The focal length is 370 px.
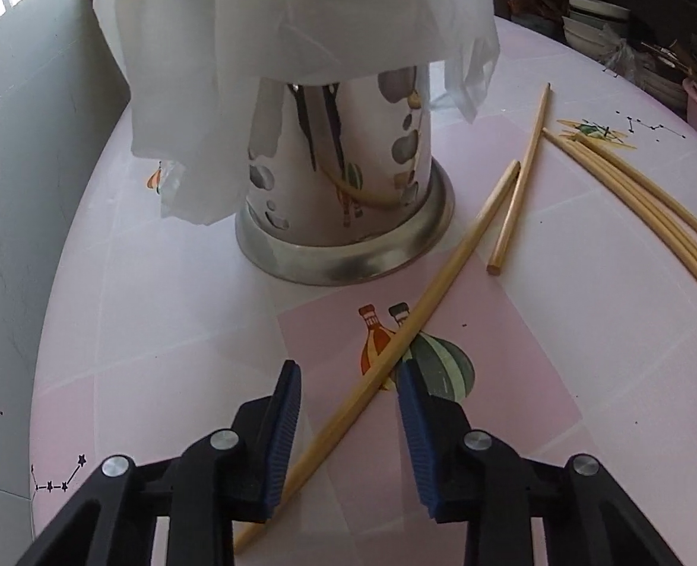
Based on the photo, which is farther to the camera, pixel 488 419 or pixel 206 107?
pixel 488 419

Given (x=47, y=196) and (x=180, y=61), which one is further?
(x=47, y=196)

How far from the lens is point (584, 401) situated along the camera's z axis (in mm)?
115

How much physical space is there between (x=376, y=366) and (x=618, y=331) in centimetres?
11.0

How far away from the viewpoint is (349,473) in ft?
0.378

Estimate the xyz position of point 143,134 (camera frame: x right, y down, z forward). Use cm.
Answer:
(-5.7, -4.1, 8.5)

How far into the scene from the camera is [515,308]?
0.473 feet

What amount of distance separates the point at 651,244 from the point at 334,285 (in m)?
0.178

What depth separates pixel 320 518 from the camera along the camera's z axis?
0.106 meters

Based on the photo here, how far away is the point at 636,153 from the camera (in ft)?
0.653

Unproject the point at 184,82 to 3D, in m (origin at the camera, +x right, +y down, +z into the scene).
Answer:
(-0.041, -0.050, 0.075)

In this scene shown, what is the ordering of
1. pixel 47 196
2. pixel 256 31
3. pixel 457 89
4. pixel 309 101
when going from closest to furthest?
1. pixel 256 31
2. pixel 309 101
3. pixel 457 89
4. pixel 47 196

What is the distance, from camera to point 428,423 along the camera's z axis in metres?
0.086

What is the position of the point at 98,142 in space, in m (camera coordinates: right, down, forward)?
(-0.588, -0.333, 0.667)

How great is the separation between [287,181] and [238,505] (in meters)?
0.111

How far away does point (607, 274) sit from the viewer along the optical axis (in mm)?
146

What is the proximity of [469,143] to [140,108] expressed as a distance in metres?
0.198

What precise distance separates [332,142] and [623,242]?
6.30 inches

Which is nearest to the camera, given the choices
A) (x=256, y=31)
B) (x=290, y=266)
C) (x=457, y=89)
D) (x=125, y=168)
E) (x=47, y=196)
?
(x=256, y=31)

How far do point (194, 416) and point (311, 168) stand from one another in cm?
10.8

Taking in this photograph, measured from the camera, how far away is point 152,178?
0.245m

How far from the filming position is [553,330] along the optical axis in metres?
0.136

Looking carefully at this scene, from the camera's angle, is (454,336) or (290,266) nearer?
(454,336)
